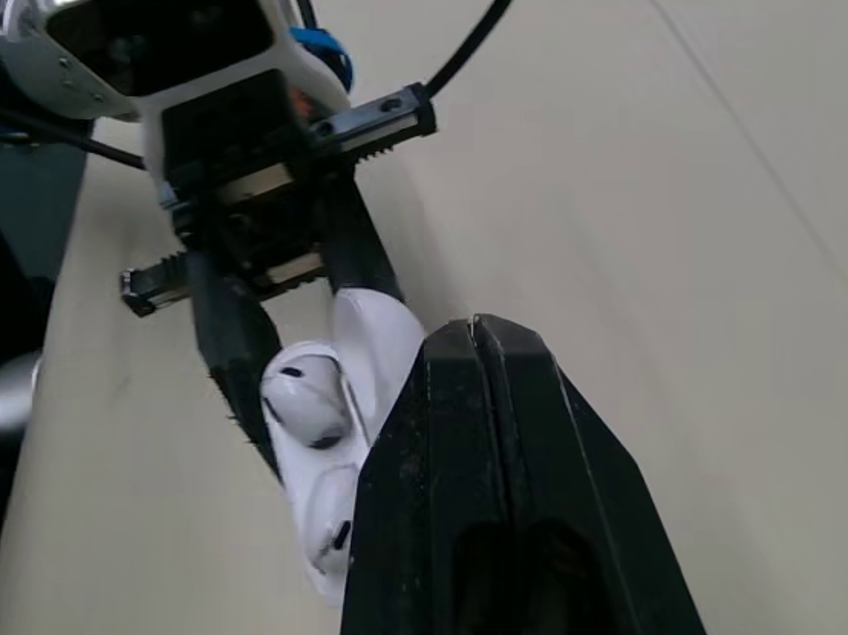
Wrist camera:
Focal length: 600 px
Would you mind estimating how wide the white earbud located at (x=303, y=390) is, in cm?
1.3 centimeters
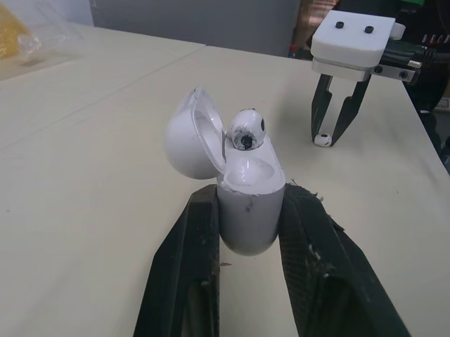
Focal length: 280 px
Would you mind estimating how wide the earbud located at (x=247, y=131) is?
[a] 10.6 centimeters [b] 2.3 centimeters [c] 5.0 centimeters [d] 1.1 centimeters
d
